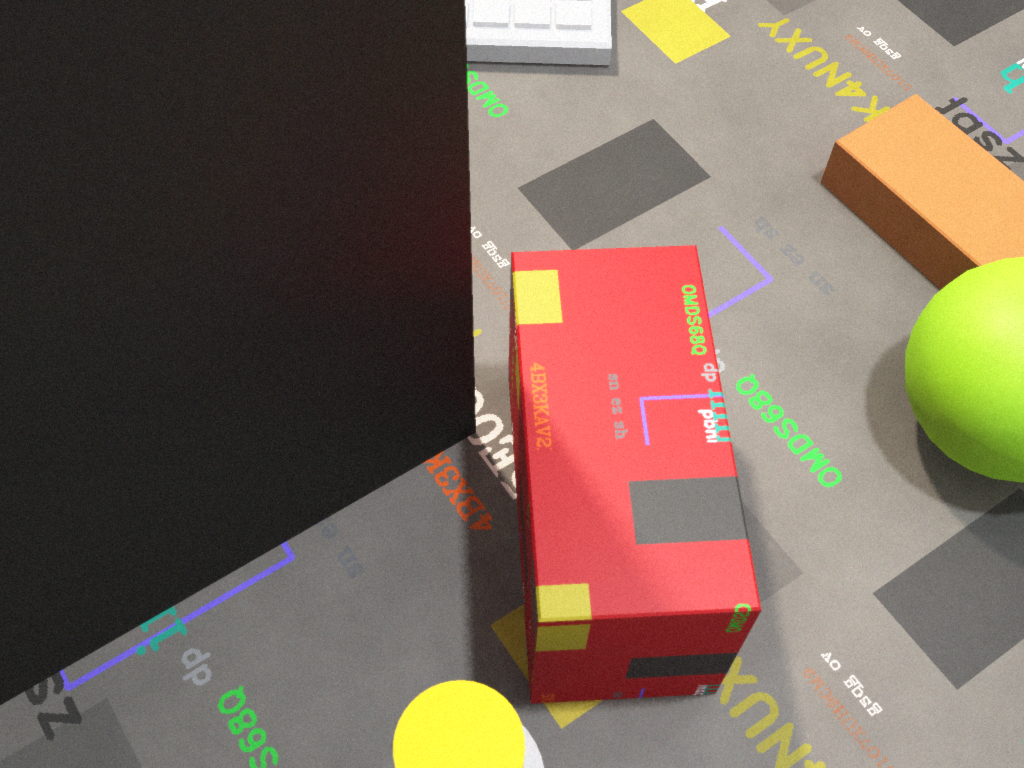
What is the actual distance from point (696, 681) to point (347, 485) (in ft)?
0.449

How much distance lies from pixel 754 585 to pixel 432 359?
0.126 meters

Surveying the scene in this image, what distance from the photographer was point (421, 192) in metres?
0.313

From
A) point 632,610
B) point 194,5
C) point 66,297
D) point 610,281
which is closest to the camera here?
point 194,5

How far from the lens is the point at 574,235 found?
0.492m

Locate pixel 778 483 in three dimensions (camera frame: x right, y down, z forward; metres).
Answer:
(0.099, 0.037, 0.433)

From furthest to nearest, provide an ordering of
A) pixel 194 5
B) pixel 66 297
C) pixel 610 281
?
pixel 610 281 > pixel 66 297 > pixel 194 5

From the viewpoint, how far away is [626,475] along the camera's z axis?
345mm

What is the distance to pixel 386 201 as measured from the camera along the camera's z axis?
12.08 inches

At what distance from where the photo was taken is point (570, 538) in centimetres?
33.4

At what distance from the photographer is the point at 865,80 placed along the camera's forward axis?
543 millimetres

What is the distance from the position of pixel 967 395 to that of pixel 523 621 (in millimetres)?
168

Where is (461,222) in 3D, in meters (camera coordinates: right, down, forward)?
(-0.014, -0.046, 0.334)

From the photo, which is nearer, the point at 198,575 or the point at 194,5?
the point at 194,5

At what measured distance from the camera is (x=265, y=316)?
313 millimetres

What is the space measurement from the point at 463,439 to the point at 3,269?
217 millimetres

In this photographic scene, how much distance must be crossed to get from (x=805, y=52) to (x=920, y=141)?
0.091 metres

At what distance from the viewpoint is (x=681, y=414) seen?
356 mm

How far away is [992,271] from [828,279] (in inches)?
3.38

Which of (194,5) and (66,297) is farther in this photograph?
(66,297)

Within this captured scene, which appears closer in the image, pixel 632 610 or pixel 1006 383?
pixel 632 610

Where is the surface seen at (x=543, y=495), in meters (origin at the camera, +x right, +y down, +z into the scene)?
(0.009, 0.032, 0.341)

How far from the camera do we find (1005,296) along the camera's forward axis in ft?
1.285
